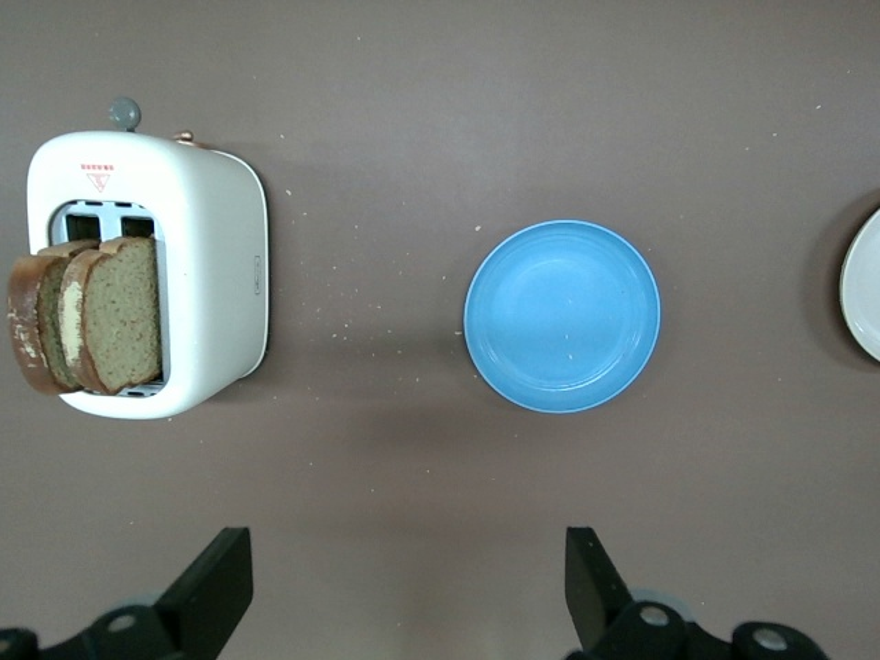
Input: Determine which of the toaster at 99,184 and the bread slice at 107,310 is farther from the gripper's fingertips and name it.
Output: toaster
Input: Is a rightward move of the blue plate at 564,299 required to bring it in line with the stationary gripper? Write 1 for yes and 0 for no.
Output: 0
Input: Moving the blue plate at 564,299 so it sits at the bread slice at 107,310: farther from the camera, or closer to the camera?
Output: closer
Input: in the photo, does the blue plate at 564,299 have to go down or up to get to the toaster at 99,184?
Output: up
